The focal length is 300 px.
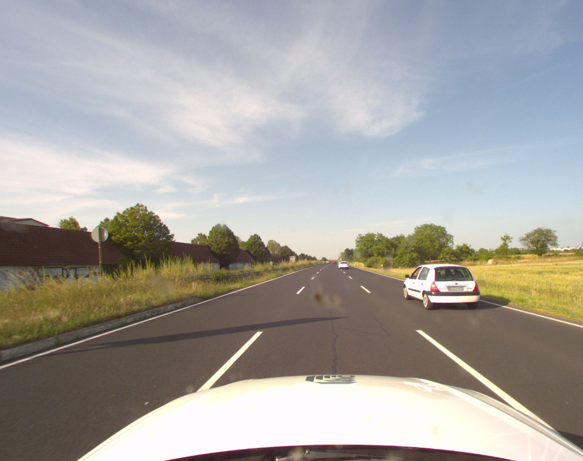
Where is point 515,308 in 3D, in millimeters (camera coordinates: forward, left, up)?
(8295, -6809, -2315)

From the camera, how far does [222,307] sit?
35.9 ft

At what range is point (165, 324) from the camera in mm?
8103

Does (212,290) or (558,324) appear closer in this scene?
(558,324)

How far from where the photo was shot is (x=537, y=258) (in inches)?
2621

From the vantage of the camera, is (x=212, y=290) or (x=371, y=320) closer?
(x=371, y=320)

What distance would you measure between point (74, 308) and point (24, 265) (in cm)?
2816

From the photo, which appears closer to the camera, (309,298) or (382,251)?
(309,298)

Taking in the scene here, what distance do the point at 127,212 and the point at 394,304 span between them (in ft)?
151

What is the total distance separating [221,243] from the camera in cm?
7278

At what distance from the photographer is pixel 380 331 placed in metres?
6.22

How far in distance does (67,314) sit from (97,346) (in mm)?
2219

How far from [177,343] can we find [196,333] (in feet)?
2.86

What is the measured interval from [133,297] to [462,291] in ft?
32.6

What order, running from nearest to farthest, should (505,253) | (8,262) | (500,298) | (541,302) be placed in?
(541,302) → (500,298) → (8,262) → (505,253)

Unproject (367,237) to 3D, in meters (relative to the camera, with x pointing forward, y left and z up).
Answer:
(77.62, -20.04, -1.75)

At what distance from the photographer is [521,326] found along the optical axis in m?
6.13

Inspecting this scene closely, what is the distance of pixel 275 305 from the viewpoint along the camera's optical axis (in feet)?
35.4

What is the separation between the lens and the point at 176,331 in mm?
7153

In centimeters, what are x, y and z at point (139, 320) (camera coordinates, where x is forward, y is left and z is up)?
(882, 419, -249)

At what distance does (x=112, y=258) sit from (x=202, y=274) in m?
27.5

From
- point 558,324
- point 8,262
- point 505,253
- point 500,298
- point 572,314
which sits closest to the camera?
point 558,324

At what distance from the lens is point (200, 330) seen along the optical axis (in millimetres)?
7142
